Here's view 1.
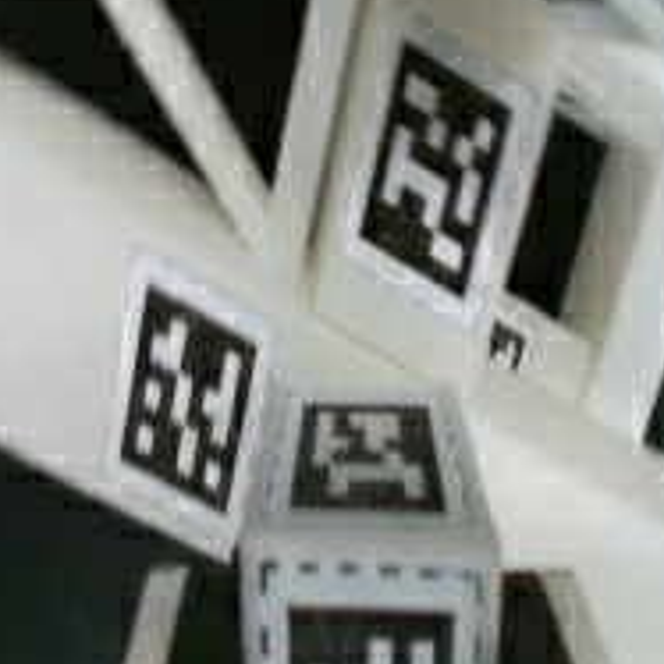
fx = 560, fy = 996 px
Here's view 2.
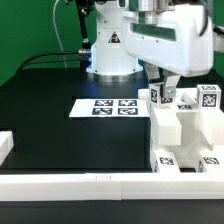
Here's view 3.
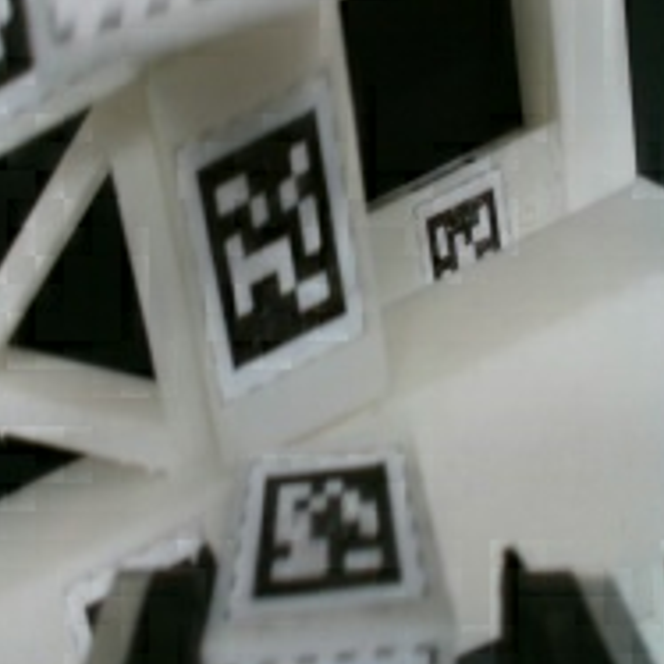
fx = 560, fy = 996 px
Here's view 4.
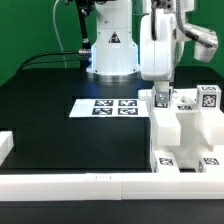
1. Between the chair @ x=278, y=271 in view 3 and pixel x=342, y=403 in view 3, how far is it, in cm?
1.7
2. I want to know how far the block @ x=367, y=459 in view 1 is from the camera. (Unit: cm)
7.3
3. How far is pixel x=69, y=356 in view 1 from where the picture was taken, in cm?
9.8
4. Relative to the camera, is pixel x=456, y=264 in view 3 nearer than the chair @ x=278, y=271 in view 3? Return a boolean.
False
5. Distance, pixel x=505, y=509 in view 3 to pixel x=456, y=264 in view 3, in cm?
7.5
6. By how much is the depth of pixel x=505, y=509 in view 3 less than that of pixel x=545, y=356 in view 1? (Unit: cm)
7.9
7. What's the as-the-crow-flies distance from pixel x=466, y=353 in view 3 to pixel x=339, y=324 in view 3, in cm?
2.3
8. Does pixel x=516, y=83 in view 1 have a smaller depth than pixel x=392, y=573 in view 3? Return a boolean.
False
